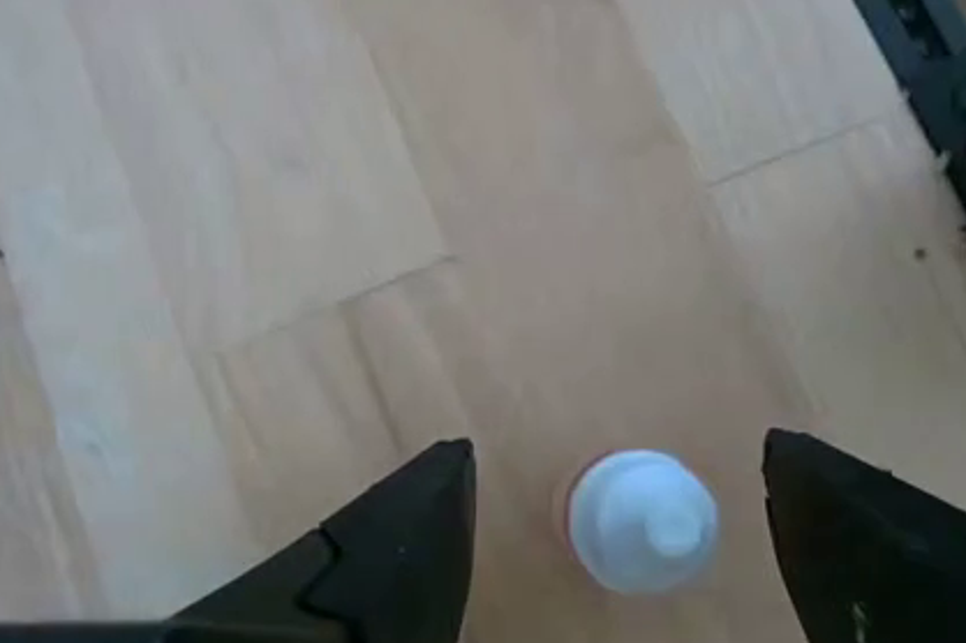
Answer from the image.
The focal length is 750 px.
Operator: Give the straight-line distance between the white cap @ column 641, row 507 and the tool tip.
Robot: I estimate 1.1 inches.
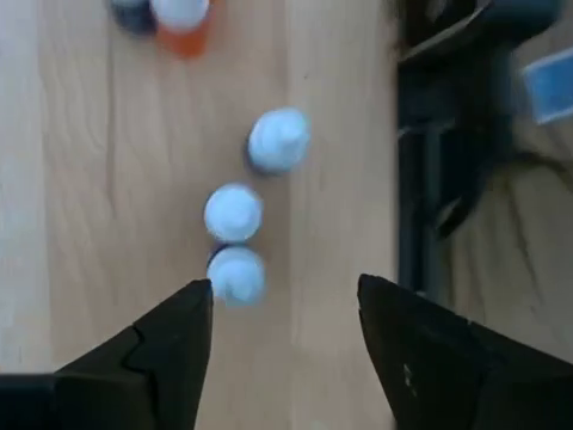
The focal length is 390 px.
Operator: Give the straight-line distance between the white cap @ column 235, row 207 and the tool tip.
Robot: I estimate 1.1 inches.
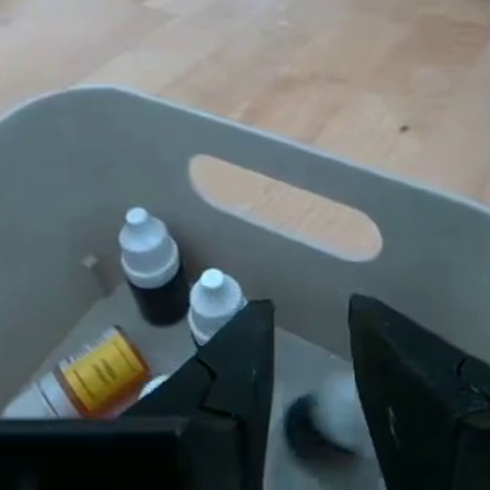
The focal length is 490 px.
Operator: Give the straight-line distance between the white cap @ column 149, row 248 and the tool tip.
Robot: I estimate 2.0 inches.
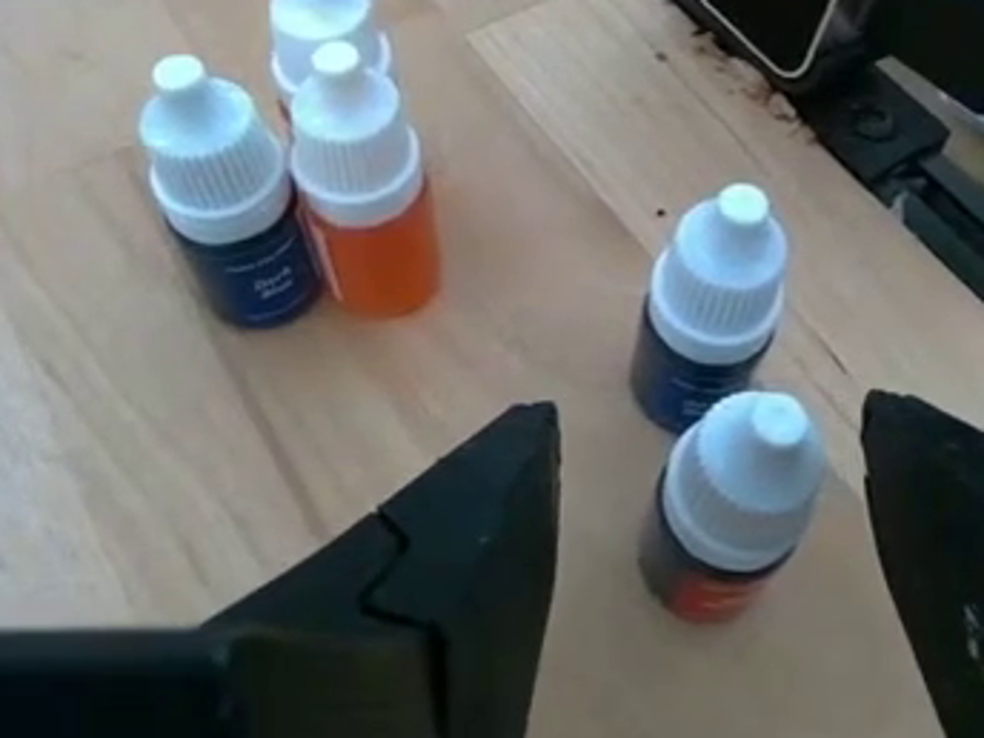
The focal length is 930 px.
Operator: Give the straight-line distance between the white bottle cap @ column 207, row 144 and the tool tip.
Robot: I estimate 2.8 inches.
